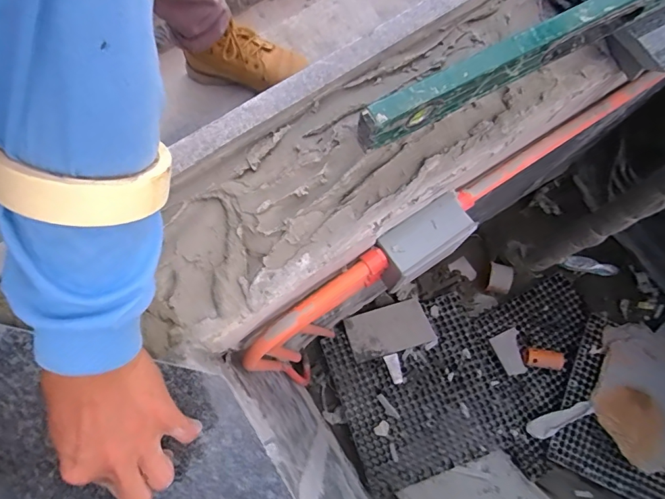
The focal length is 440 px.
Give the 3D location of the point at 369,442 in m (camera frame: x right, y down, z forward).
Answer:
(0.118, 0.610, 1.407)

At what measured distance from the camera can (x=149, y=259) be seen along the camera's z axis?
28.6cm

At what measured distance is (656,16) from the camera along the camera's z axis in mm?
511

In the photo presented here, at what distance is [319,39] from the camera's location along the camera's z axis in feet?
3.381

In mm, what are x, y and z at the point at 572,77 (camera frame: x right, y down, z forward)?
(291, -209, 538)

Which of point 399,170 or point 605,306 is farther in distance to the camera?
point 605,306

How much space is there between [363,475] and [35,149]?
1413 millimetres

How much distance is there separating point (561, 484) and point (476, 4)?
150.1 cm

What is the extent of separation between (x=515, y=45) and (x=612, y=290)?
1.485m

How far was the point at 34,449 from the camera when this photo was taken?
1.270ft

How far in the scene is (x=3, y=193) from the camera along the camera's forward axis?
22.5cm

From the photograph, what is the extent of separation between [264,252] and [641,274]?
5.494 ft

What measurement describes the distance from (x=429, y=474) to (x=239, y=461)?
1181mm

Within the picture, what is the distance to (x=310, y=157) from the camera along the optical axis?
50.1 cm

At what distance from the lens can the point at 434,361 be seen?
1492 mm

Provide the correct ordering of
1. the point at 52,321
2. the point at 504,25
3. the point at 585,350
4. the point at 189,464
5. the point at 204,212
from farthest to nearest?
the point at 585,350, the point at 504,25, the point at 204,212, the point at 189,464, the point at 52,321

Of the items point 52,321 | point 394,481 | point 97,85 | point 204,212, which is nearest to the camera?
point 97,85

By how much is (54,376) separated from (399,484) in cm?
131.2

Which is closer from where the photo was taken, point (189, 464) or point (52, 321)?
point (52, 321)

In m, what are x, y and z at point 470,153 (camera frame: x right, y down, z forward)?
(0.159, -0.111, 0.512)

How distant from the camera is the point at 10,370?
40.2 centimetres

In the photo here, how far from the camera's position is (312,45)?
3.387 feet

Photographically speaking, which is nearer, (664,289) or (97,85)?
(97,85)
